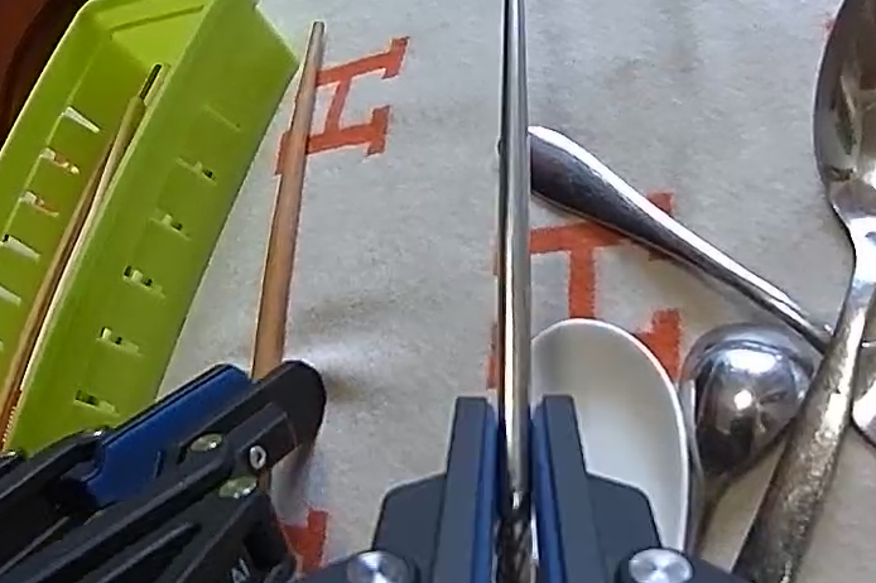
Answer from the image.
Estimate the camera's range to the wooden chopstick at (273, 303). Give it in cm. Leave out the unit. 21.7
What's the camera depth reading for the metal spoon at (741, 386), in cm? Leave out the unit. 14.5
